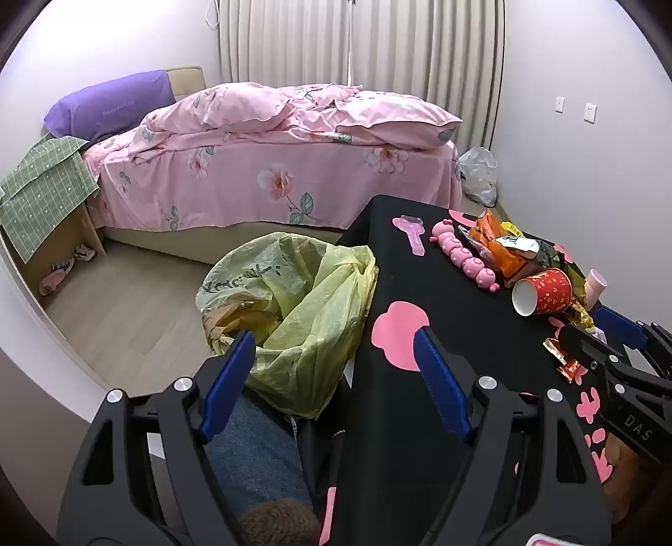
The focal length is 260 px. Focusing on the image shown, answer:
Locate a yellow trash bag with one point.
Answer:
[294, 303]

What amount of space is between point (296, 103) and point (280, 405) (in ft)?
2.538

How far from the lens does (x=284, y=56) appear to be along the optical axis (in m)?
1.796

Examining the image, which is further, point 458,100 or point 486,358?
point 458,100

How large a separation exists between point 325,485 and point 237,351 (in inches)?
7.95

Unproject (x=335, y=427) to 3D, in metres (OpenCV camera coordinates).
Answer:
(0.003, 0.195, 0.274)

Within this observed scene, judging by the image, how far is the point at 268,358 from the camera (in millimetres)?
247

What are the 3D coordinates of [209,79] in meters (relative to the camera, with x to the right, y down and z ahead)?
(-1.266, -1.946, 1.896)

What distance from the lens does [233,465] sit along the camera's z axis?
17.9 centimetres

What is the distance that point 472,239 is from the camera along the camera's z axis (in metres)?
0.374

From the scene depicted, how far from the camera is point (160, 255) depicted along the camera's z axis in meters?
1.141

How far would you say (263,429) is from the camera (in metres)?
0.228

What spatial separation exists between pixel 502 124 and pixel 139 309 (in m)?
2.734

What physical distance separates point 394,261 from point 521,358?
21.2cm

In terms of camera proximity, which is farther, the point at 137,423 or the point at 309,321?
the point at 309,321

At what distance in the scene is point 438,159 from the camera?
569 mm

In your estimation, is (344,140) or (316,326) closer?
(316,326)

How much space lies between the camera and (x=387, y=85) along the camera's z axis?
181.3cm
